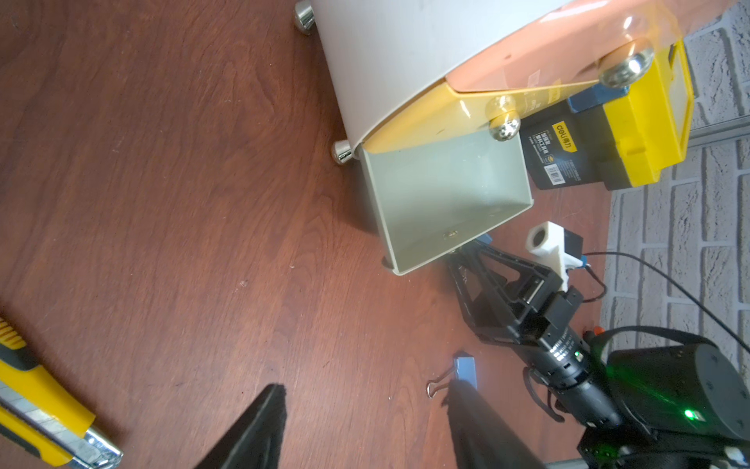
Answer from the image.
Estimate depth: the grey drawer located at column 446, row 195.
A) 24 inches
B) 13 inches
B) 13 inches

How should I move, left or right, to get my gripper in line with the grey drawer located at column 446, row 195?
A) left
B) right
B) right

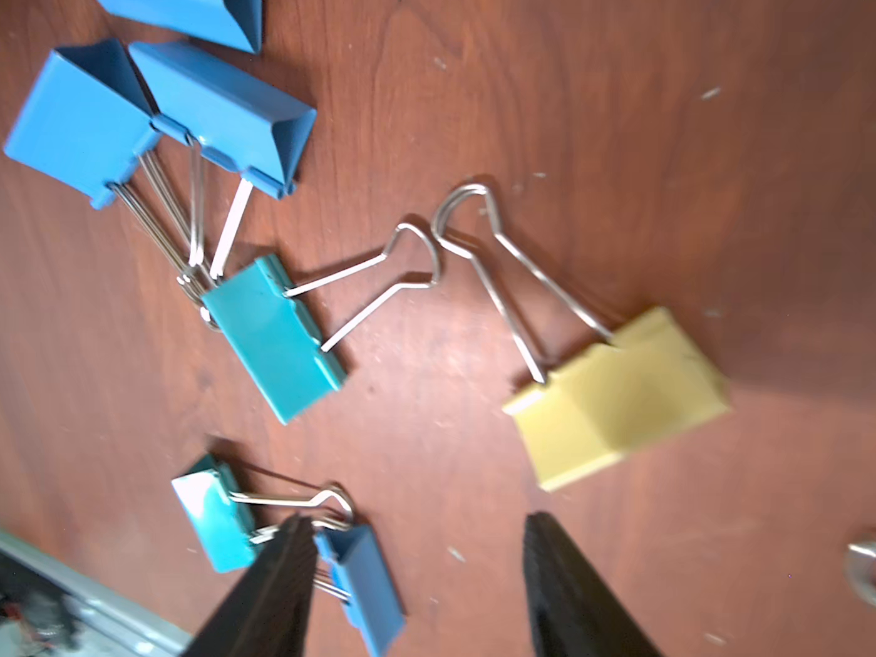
Estimate depth: the yellow clip located at column 617, row 397.
A) 11 inches
B) 7 inches
C) 4 inches
D) 17 inches
C) 4 inches

How should I move, left or right, to get my gripper in line with the yellow clip located at column 617, row 397?
A) left
B) right
B) right

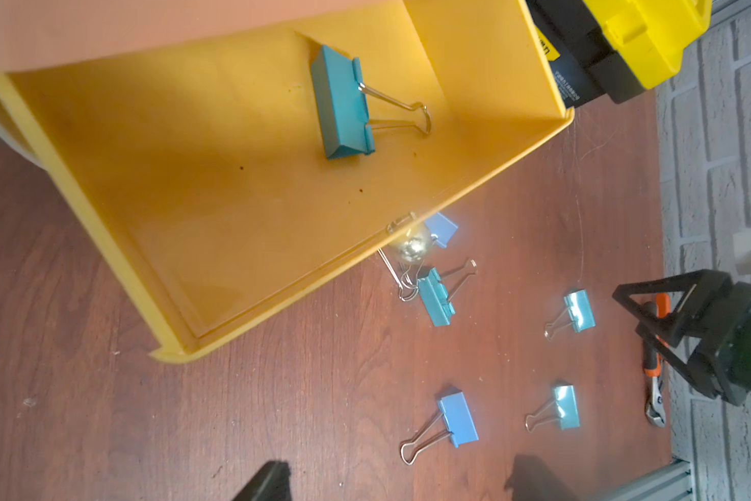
Estimate depth: the yellow drawer located at column 187, row 172.
A) 3 inches
B) 6 inches
B) 6 inches

How should I move, left or right, to get my gripper in line with the yellow drawer located at column 187, row 172?
A) left
B) right
A) left

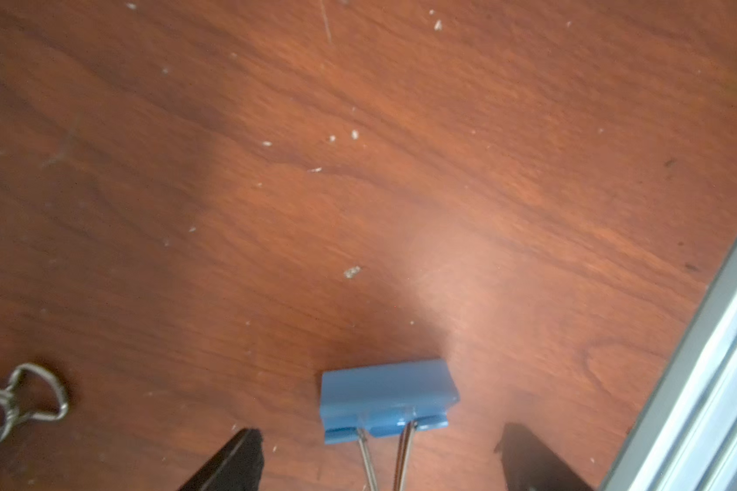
Estimate depth: the blue binder clip located at column 387, row 393. Round it.
5 inches

